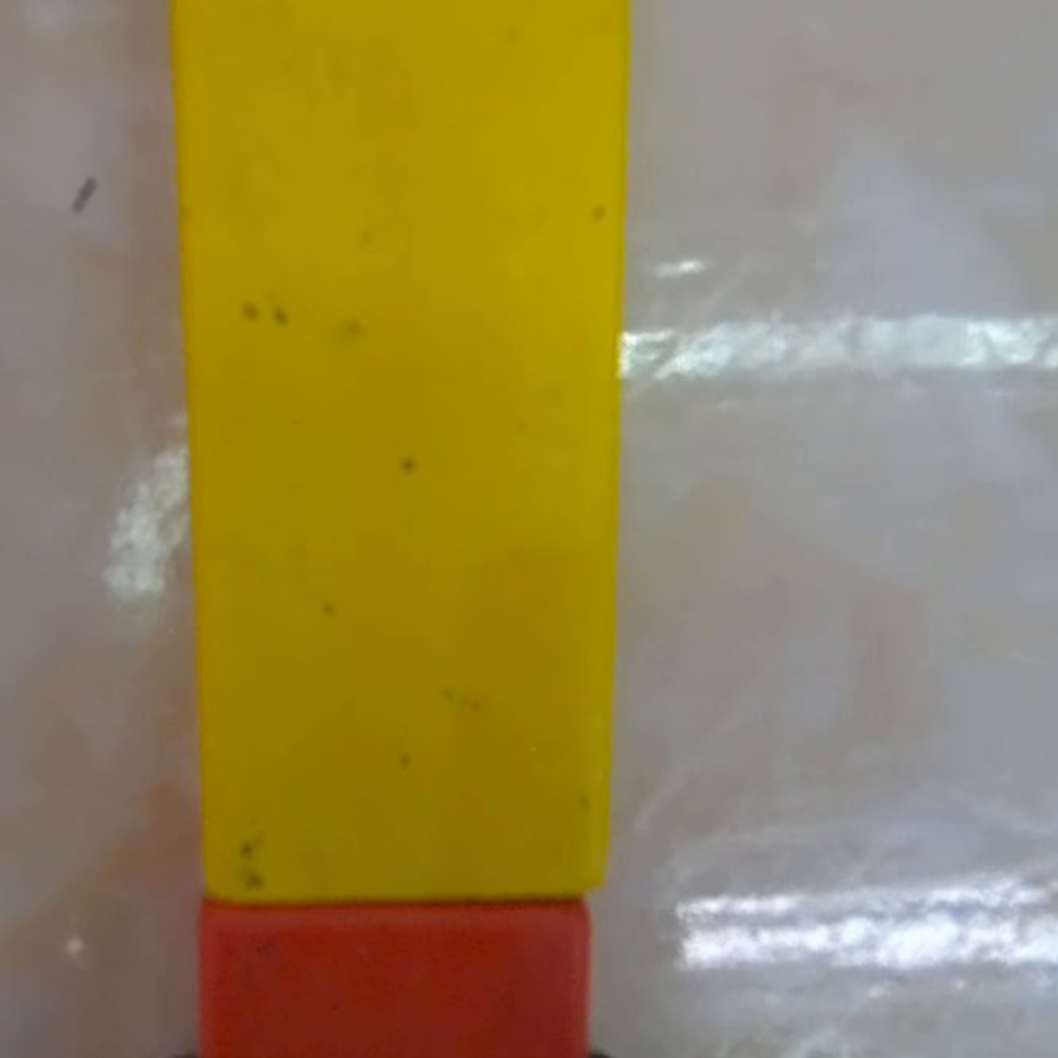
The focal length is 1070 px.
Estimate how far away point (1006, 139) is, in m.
0.084
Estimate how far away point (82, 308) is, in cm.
8.6
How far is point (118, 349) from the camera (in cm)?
8.6
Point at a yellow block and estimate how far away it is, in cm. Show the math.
Position in the image: (392, 105)
Edge pixels: (191, 436), (618, 432)
Size in the image = √((618 - 191)² + (436 - 432)²) = 427 px
Real size ≈ 2.9 cm
Depth = focal length × real size / size in the image = 1070 × 2.9 / 427 = 7.3 cm
